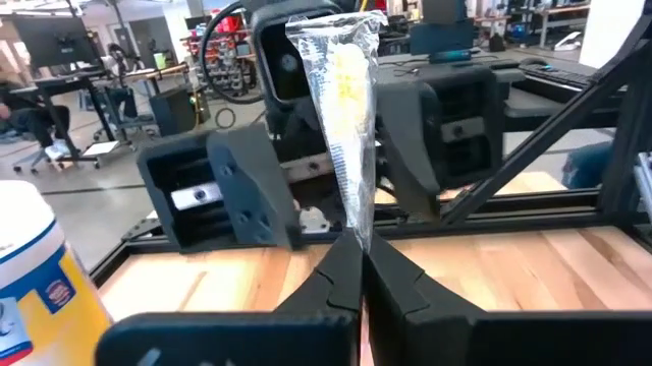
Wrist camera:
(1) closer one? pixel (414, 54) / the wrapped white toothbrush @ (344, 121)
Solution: the wrapped white toothbrush @ (344, 121)
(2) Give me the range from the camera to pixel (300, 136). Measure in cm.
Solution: 17.7 cm
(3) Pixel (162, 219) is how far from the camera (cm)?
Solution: 16.5 cm
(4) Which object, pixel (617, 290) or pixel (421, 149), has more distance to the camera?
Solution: pixel (617, 290)
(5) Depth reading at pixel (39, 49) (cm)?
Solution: 297.9 cm
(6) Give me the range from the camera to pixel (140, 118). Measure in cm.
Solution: 399.3 cm
